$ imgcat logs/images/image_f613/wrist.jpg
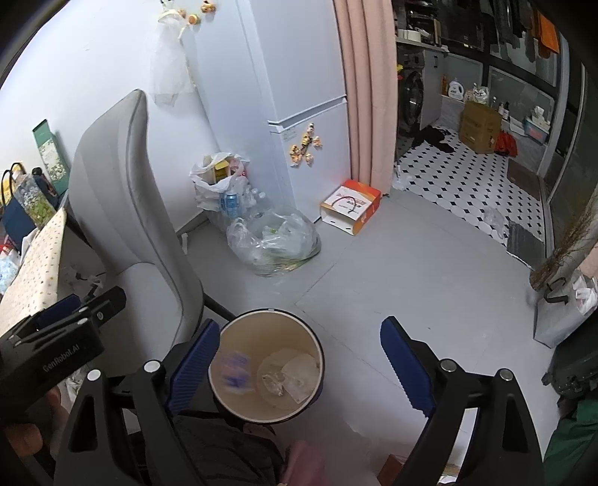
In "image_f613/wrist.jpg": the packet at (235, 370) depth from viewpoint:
504 millimeters
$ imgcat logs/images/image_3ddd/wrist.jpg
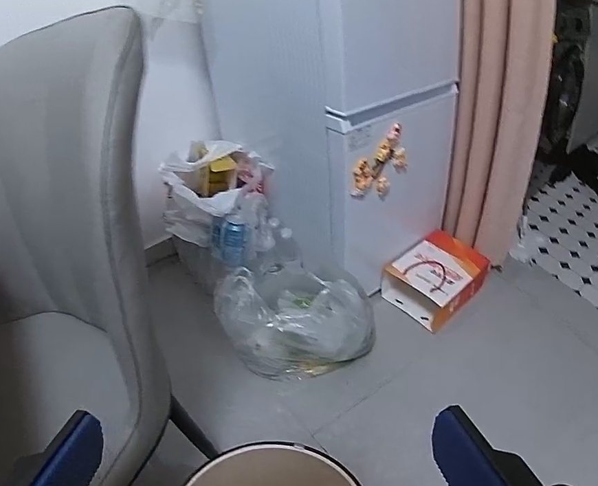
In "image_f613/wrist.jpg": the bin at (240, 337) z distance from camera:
504 millimeters
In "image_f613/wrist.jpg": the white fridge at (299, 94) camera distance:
685 millimeters
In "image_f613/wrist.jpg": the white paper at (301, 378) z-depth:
575 millimeters
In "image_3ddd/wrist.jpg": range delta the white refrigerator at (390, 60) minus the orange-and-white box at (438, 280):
-294 millimeters
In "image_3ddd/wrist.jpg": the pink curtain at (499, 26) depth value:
843 millimeters
